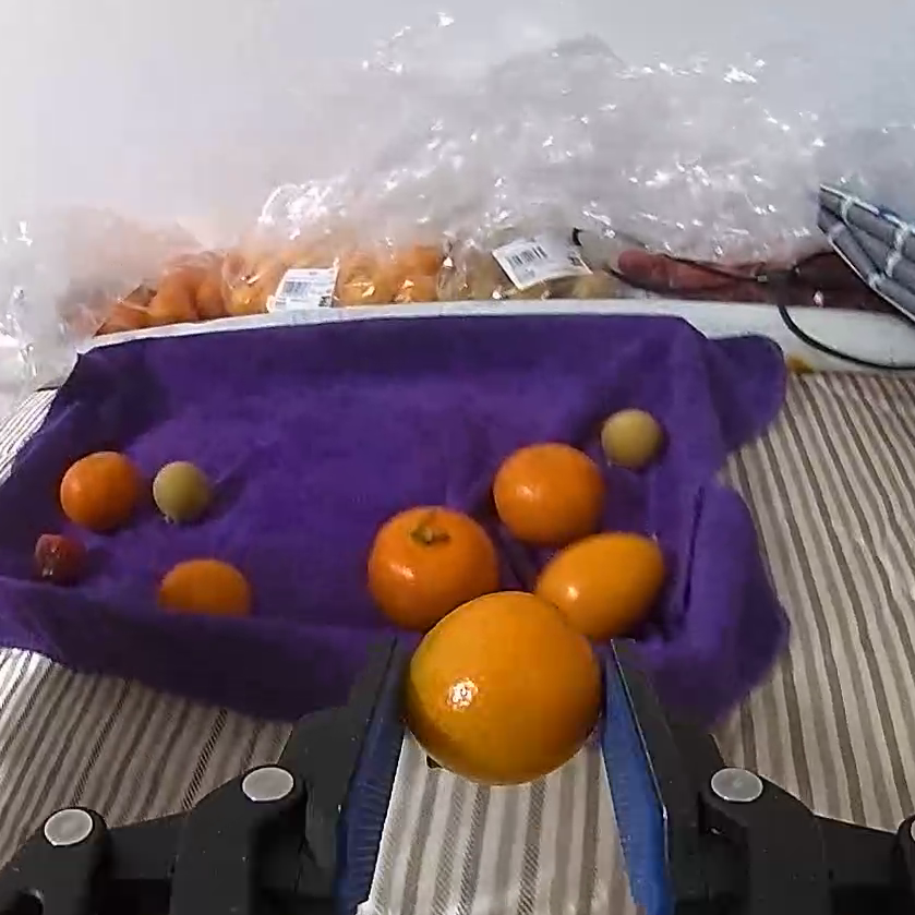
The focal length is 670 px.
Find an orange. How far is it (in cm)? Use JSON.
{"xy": [503, 697], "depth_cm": 10.0}
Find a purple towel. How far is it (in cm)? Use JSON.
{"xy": [315, 431], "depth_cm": 32.8}
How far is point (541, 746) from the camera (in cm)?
10.1
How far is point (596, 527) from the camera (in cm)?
24.6
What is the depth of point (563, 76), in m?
0.407
